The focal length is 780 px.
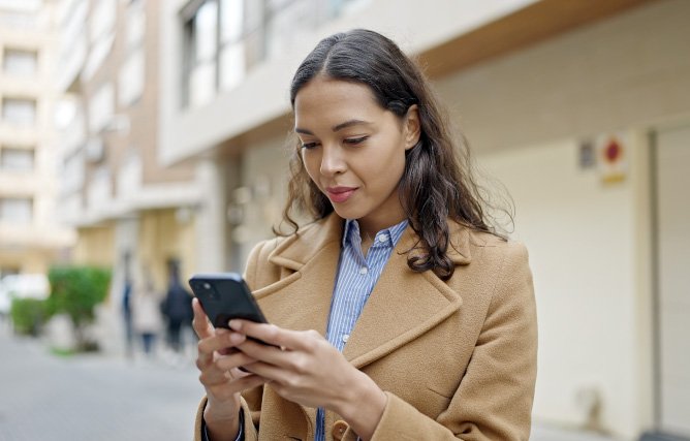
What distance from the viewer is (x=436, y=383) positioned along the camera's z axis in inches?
64.6

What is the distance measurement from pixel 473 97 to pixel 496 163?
86 centimetres

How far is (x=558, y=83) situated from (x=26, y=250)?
4323 centimetres

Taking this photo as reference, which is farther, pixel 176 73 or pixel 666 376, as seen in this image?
pixel 176 73

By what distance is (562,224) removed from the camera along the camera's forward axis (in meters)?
7.32

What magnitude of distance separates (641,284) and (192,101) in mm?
9681

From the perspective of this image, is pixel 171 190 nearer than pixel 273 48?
No

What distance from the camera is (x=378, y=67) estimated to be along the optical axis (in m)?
1.71

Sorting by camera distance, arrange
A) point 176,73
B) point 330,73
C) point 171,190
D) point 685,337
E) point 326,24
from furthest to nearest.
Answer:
point 171,190 → point 176,73 → point 326,24 → point 685,337 → point 330,73

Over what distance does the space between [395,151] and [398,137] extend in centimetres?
3

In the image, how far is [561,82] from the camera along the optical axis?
7.34 meters

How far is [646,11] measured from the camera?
646cm

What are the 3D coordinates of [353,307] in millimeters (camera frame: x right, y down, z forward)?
(21, 203, 1816)

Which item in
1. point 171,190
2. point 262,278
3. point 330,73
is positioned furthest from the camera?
point 171,190

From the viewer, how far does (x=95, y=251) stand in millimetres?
35719

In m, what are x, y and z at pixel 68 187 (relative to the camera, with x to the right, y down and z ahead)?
(-13.06, -1.56, 36.69)

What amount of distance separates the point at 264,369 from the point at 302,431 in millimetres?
446

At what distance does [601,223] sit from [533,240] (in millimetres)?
888

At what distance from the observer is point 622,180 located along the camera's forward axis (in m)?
6.70

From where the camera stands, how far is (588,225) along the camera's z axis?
23.1 ft

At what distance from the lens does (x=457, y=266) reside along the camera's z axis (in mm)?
1755

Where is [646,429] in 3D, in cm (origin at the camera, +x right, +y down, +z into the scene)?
(252, 174, 648)

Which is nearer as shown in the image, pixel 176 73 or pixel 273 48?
pixel 273 48
